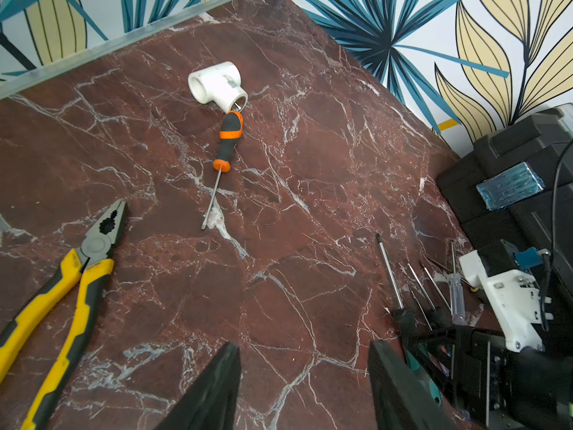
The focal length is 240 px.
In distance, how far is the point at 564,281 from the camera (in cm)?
31.5

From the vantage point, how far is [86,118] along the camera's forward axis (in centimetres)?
27.7

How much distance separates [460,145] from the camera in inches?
21.13

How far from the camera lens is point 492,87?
441 mm

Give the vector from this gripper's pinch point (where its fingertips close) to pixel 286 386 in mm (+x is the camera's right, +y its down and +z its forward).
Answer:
(-6, 114, 152)

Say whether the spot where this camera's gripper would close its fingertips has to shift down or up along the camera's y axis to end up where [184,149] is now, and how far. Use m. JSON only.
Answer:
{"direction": "up", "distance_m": 0.124}

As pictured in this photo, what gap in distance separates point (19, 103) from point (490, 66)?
68.8 cm

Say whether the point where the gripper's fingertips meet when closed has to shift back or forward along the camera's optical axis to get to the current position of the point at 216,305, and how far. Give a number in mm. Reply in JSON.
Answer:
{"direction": "forward", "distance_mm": 158}

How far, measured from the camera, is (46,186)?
24.1 cm

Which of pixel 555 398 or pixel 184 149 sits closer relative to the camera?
pixel 555 398

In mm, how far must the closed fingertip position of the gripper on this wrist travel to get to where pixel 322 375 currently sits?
204

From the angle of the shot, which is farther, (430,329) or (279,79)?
(279,79)

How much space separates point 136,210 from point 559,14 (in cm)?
65.5

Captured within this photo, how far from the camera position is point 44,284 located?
0.215 metres

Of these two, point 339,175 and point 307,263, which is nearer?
point 307,263

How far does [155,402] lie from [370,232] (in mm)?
303

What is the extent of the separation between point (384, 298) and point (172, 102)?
14.61 inches

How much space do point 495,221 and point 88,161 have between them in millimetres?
565

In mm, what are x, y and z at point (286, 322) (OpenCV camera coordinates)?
(1, 112, 269)

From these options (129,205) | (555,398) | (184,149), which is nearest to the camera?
(555,398)

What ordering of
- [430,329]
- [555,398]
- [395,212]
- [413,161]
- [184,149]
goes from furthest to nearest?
1. [413,161]
2. [395,212]
3. [430,329]
4. [184,149]
5. [555,398]

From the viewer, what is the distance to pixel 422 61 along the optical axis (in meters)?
0.474

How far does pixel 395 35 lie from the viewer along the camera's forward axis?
471mm

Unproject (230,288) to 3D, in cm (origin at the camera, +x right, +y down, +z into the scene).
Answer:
(-5.8, 7.3, 26.3)

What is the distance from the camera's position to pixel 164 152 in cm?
29.3

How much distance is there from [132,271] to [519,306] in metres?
0.362

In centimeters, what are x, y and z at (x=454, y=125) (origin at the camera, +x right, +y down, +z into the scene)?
(38.3, -19.1, 51.7)
